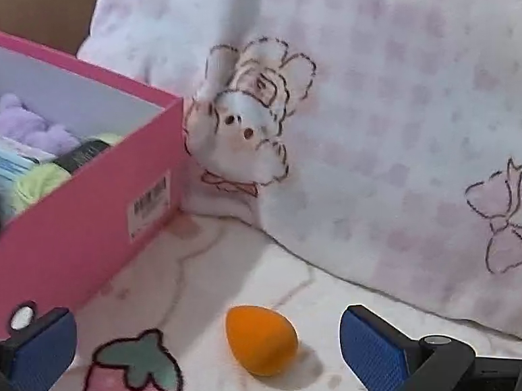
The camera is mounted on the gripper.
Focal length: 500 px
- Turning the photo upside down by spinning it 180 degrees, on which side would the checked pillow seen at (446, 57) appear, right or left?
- left
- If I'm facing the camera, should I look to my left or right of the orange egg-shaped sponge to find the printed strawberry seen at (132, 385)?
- right
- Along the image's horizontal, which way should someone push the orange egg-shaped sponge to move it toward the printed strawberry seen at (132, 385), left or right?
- left
